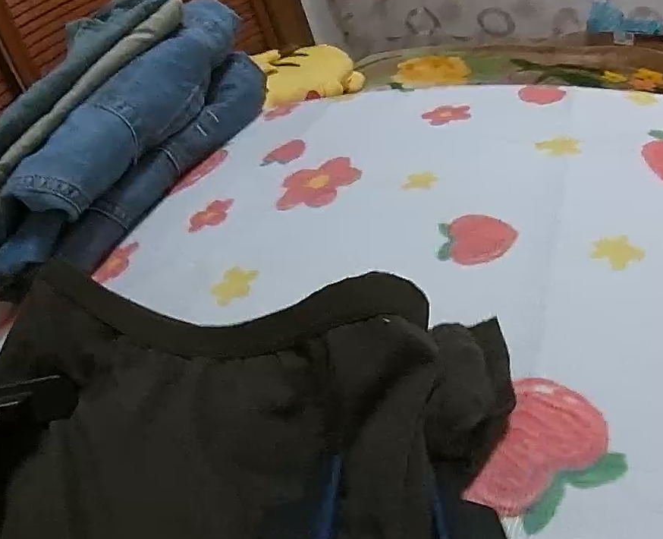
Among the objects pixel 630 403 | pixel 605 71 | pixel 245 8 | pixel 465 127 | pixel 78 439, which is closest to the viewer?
pixel 630 403

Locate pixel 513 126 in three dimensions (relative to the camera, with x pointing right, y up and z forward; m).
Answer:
(0.106, 0.090, 0.277)

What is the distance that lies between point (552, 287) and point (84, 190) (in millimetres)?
289

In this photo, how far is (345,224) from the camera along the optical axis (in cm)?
25.0

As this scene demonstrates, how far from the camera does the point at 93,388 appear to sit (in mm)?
212

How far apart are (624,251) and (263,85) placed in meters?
0.39

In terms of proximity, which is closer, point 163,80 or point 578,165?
point 578,165

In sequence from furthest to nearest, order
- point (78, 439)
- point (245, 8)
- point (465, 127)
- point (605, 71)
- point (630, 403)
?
point (245, 8) > point (605, 71) > point (465, 127) > point (78, 439) > point (630, 403)

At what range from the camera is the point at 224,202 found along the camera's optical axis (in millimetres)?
325

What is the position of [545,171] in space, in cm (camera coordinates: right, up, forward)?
(10.6, 5.3, 23.2)

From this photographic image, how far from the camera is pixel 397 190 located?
258 millimetres

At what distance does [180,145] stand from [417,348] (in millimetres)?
310

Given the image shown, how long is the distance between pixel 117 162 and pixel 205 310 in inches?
6.39

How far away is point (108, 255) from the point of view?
1.124ft

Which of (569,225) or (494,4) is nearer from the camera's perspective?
(569,225)

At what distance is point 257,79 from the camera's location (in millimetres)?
457

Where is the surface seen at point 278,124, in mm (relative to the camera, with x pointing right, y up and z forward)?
(-46, 122, 404)

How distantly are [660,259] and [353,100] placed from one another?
0.28 m

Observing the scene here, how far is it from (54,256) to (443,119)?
28.0cm

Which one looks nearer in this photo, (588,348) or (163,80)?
(588,348)

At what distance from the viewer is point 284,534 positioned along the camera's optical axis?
84 millimetres

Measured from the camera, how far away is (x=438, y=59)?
1.28 m

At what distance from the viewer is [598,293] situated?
164mm
